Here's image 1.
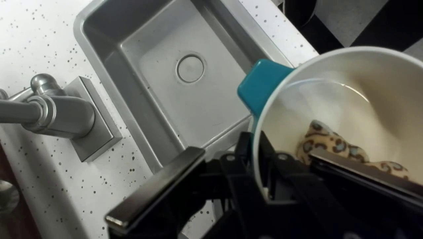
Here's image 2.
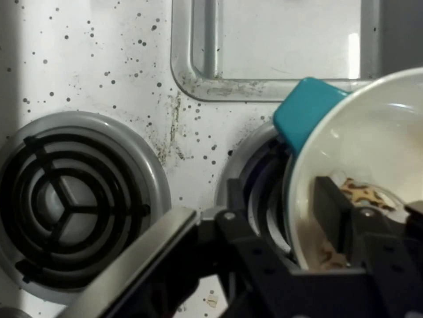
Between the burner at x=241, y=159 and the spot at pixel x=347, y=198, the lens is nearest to the spot at pixel x=347, y=198.
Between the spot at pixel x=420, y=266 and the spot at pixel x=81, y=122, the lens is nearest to the spot at pixel x=420, y=266.
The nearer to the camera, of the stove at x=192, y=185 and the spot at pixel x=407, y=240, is the spot at pixel x=407, y=240.
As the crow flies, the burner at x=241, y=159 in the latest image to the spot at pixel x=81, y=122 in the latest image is 12cm.
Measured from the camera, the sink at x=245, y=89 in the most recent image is 24cm away.
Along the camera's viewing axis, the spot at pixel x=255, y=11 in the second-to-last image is 27cm out.
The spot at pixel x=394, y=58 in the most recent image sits 26cm from the camera.
